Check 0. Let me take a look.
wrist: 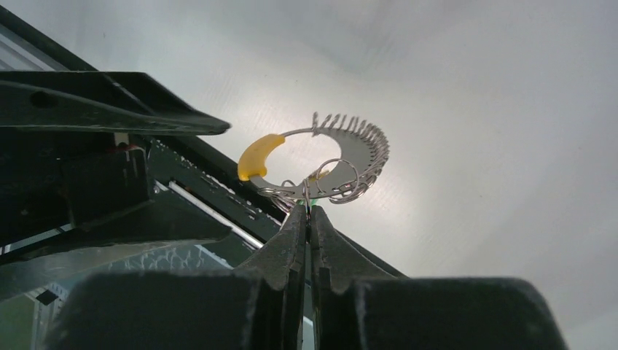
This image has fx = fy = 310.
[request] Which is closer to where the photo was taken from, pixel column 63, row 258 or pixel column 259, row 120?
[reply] pixel column 63, row 258
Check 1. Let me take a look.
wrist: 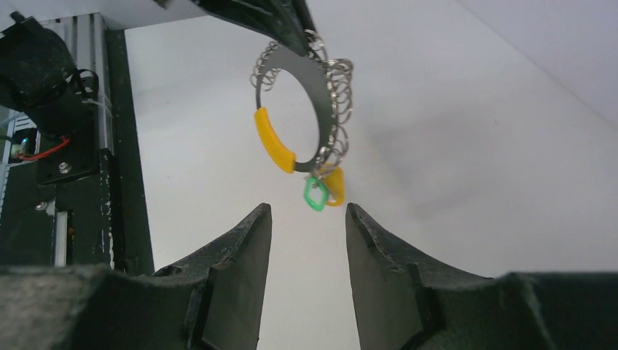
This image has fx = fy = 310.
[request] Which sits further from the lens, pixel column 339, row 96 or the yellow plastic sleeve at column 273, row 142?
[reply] yellow plastic sleeve at column 273, row 142
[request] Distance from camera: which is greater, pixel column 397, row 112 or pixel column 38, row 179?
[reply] pixel column 397, row 112
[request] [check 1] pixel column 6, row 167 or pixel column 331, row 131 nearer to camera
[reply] pixel column 331, row 131
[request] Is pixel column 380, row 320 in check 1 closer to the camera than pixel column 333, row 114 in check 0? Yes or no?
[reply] Yes.
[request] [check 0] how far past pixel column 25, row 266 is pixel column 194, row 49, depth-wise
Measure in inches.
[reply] 8.5
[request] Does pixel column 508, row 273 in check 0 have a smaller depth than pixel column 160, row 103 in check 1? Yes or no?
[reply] Yes.
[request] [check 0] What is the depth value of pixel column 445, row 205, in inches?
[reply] 13.8
